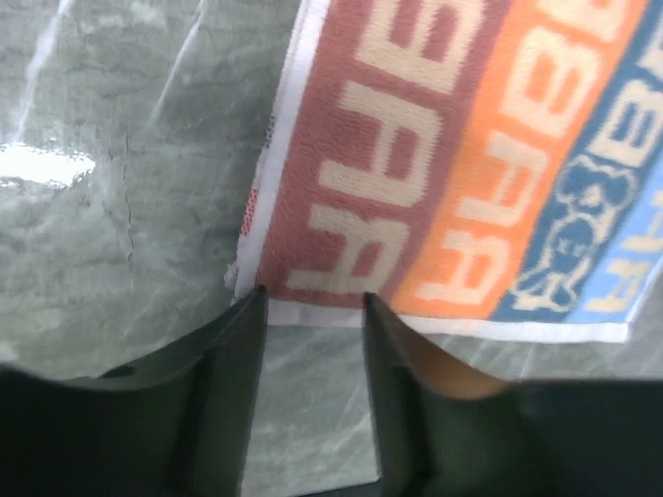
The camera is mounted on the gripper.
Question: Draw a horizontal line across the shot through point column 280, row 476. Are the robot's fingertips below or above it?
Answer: In the shot, the robot's fingertips are above point column 280, row 476.

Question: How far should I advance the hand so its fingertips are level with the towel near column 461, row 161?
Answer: Roughly 46 millimetres.

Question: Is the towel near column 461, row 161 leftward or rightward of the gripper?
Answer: It's right for the towel near column 461, row 161.

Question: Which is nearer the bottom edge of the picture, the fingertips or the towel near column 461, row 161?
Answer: The fingertips are closer to the bottom edge than the towel near column 461, row 161.

